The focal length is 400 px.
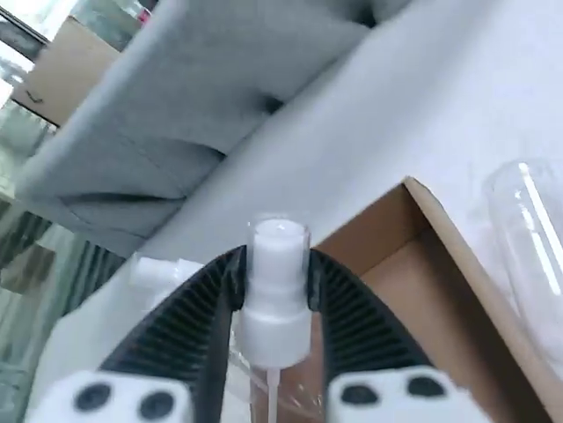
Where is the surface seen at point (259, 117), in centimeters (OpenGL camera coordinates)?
(-3.9, 12.4, -52.1)

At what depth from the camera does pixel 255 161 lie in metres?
0.481

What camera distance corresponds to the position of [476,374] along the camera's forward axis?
0.224 m

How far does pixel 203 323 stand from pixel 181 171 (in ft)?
1.528

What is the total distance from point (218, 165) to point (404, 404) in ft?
1.651

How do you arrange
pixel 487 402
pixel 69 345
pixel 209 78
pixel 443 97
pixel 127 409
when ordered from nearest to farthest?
pixel 127 409 → pixel 487 402 → pixel 443 97 → pixel 209 78 → pixel 69 345

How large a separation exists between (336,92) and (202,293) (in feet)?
1.196

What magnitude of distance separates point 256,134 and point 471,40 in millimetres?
268

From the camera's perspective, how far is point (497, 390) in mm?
214

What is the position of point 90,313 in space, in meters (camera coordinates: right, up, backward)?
(-0.303, -0.154, -0.605)

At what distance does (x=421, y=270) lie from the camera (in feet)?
0.899

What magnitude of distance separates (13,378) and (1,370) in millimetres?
30

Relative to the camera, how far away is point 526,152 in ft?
0.850

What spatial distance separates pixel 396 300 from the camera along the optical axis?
0.278 metres

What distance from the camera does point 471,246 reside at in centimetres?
25.2

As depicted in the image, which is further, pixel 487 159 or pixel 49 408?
pixel 487 159

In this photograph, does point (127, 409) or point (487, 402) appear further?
point (487, 402)

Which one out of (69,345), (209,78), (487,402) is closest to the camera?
(487,402)

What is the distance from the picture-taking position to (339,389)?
0.250 ft

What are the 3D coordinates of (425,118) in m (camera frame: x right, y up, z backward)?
(0.113, 0.077, -0.329)

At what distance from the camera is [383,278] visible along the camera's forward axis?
0.960 feet

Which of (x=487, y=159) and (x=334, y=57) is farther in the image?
(x=334, y=57)
